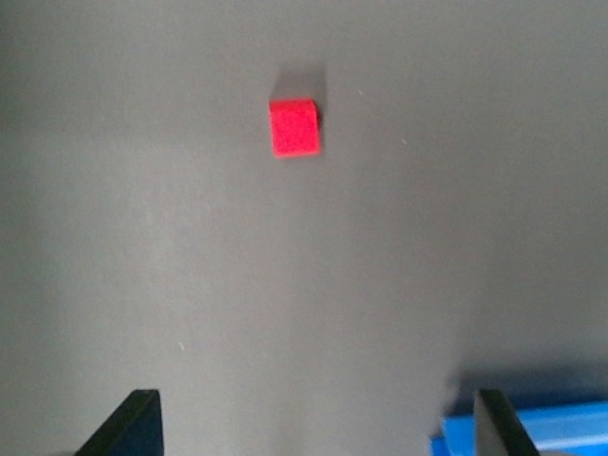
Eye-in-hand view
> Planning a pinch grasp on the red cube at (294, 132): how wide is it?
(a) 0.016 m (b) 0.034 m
b
